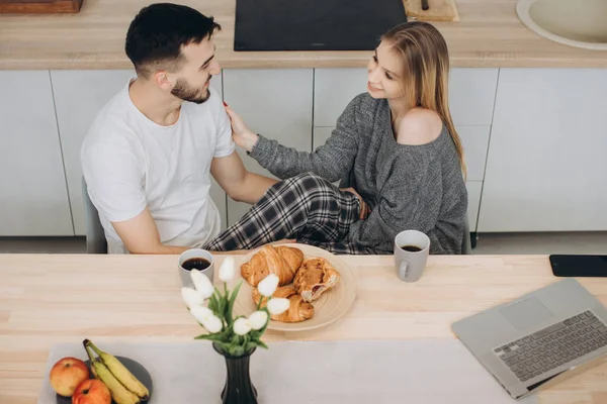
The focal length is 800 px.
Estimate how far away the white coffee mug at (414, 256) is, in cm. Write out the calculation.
Edge pixels: (412, 229), (412, 282)
Real size ≈ 11.1 cm
Size in pixels = 282 - 229 = 53 px
Depth = focal length · real size / size in pixels = 800 · 11.1 / 53 = 167.5 cm
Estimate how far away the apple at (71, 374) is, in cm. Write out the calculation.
Edge pixels: (82, 360), (54, 390)
Real size ≈ 7.3 cm
Size in pixels = √((82 - 54)² + (390 - 360)²) = 41 px
Depth = focal length · real size / size in pixels = 800 · 7.3 / 41 = 142.4 cm
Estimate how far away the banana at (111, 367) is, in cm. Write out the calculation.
Edge pixels: (84, 339), (145, 400)
Real size ≈ 15.4 cm
Size in pixels = √((145 - 84)² + (400 - 339)²) = 86 px
Depth = focal length · real size / size in pixels = 800 · 15.4 / 86 = 143.3 cm
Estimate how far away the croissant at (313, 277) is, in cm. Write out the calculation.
Edge pixels: (296, 291), (331, 263)
Real size ≈ 9.3 cm
Size in pixels = √((331 - 296)² + (291 - 263)²) = 45 px
Depth = focal length · real size / size in pixels = 800 · 9.3 / 45 = 165.3 cm
